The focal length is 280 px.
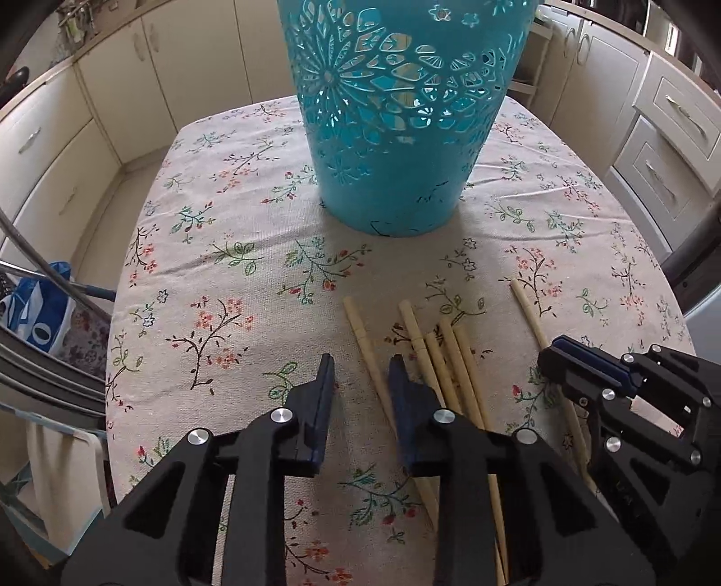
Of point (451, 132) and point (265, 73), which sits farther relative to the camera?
point (265, 73)

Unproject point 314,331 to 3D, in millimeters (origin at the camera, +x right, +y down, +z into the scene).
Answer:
(-23, 19, 140)

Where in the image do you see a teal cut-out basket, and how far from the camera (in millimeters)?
[396, 118], 97 millimeters

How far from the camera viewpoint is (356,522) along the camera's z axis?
0.092 meters

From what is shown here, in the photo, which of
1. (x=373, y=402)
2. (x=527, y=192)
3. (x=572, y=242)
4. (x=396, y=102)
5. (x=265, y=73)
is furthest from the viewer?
(x=265, y=73)

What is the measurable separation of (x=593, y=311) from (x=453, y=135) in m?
0.156

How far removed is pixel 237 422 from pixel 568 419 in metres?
0.178

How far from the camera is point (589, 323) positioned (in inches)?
5.54

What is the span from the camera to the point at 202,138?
0.790 ft

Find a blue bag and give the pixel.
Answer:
(35, 310)

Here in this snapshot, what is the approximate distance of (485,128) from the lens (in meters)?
0.112

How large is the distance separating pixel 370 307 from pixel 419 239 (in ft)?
0.191

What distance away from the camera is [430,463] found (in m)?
0.062

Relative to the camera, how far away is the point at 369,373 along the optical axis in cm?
13.0

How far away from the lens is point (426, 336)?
0.451ft

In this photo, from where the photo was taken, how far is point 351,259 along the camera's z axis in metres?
0.162

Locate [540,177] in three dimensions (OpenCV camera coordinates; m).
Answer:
(0.181, -0.115, 0.217)

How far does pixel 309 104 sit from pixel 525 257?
6.50 inches

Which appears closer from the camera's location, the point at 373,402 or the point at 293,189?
the point at 373,402
